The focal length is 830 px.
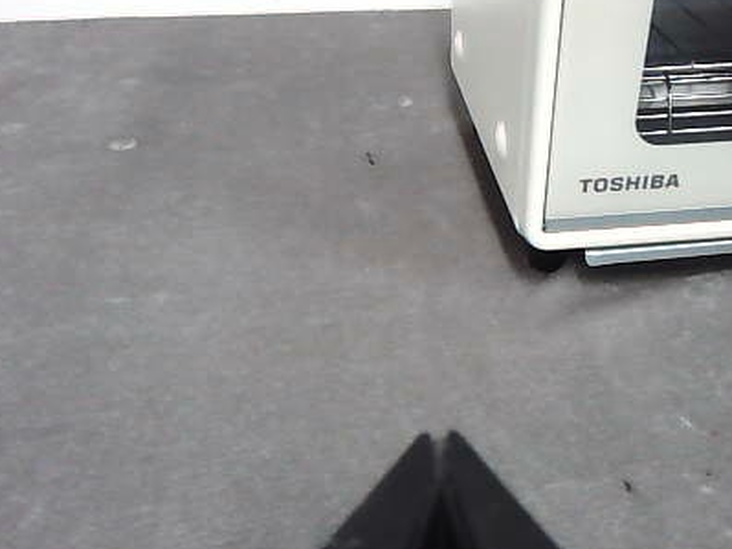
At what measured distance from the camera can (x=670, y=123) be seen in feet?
1.029

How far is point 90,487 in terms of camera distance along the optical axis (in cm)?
28.5

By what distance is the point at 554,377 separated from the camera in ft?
1.035

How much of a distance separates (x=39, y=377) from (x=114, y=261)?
8.0 cm

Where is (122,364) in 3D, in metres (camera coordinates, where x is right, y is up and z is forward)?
(-0.094, -0.035, 0.336)

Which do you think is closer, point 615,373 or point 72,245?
point 615,373

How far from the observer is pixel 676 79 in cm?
30.3

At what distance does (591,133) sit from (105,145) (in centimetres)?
30.3

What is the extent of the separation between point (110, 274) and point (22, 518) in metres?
0.136

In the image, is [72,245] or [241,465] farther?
[72,245]

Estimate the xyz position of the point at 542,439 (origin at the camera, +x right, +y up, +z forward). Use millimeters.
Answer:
(62, -58, 290)

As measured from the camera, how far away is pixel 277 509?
27.2 cm

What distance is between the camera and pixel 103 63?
24.41 inches

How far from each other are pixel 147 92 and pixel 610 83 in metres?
0.359

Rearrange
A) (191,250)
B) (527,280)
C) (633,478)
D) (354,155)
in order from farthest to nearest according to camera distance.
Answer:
(354,155), (191,250), (527,280), (633,478)

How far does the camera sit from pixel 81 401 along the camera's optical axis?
1.050 ft

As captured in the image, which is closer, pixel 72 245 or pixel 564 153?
pixel 564 153

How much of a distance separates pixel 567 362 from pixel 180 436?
0.147m

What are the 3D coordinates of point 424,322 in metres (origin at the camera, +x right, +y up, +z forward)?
(0.025, -0.020, 0.348)

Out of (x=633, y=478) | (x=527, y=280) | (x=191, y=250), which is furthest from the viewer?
(x=191, y=250)

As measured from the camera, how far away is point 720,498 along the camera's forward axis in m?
0.264

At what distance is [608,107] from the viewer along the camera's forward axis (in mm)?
308

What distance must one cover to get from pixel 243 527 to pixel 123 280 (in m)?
0.157
